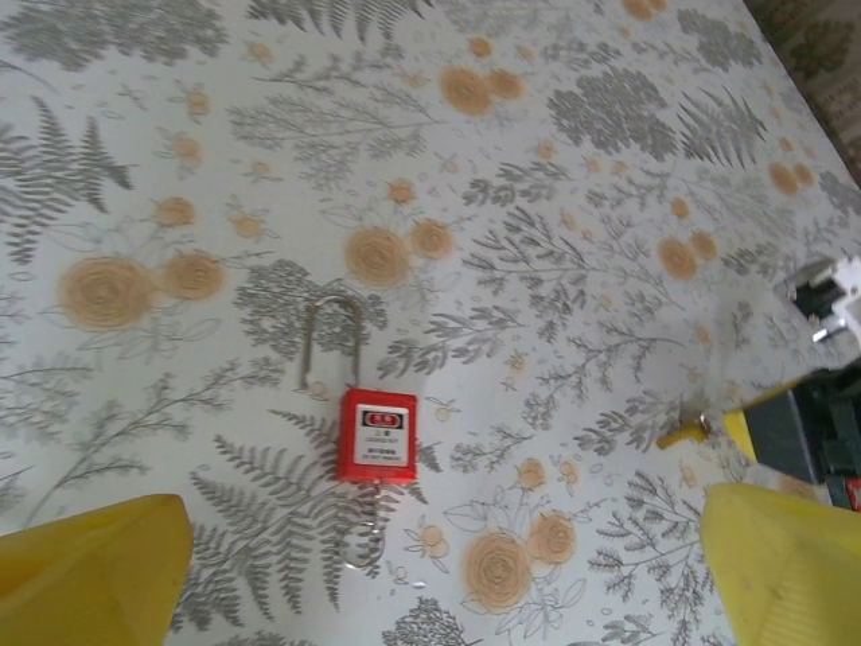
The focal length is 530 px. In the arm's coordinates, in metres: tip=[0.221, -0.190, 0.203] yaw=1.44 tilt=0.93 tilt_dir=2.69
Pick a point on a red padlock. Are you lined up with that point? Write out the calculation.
Red padlock: at (376, 434)
Going straight down, the gripper lands at: (293, 542)
Error right in the image: about 0.034 m
Error up in the image: about 0.051 m
Image right, in the arm's axes = (cos(yaw), sin(yaw)) = (cos(1.44), sin(1.44)) = (0.130, 0.991)
Image up, in the arm's axes = (-sin(yaw), cos(yaw)) = (-0.991, 0.130)
Move = error right * image right + error up * image up = 0.034 * (0.130, 0.991) + 0.051 * (-0.991, 0.130) = (-0.046, 0.040) m
Goal = tip + move = (0.221, -0.190) + (-0.046, 0.040) = (0.175, -0.150) m
Distance to move = sqrt((-0.046)^2 + 0.040^2) = 0.061 m
Lined up (within 0.02 m)? 0.061 >= 0.02, so no
